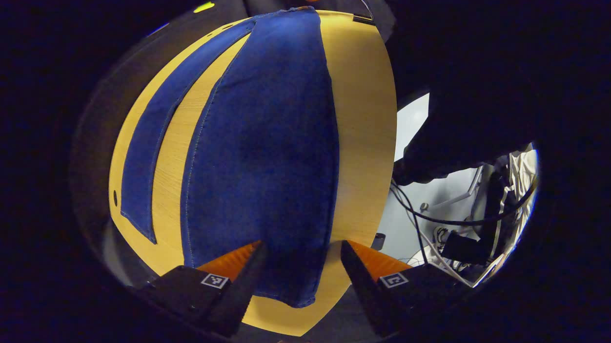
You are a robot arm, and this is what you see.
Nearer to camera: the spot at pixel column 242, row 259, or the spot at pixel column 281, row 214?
The spot at pixel column 242, row 259
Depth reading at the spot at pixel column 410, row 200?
68.1cm
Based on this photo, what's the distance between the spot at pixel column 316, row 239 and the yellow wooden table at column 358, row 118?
14.5cm
